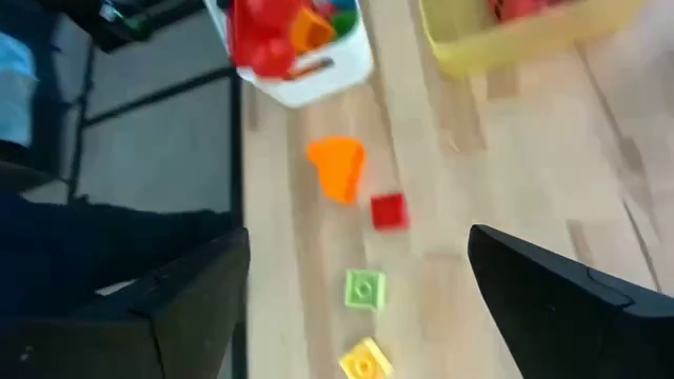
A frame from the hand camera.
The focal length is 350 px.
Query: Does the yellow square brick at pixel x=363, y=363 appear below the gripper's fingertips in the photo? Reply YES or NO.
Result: YES.
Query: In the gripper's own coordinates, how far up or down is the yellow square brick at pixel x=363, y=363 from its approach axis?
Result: You'd move 19.1 centimetres down.
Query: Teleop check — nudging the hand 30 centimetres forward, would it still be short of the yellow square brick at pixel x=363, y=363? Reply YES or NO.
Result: NO
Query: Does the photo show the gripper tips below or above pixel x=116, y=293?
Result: In the photo, the gripper tips are above pixel x=116, y=293.
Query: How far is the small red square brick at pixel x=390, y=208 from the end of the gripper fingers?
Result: 21.9 centimetres from the fingertips.
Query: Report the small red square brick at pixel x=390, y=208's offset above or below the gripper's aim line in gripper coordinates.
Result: Go 7.7 centimetres down.
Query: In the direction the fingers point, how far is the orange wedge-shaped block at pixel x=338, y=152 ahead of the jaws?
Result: 24.1 centimetres from the fingertips.
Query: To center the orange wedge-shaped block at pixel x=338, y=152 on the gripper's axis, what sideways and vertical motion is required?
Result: You'd move 0.8 centimetres left and 3.3 centimetres down.
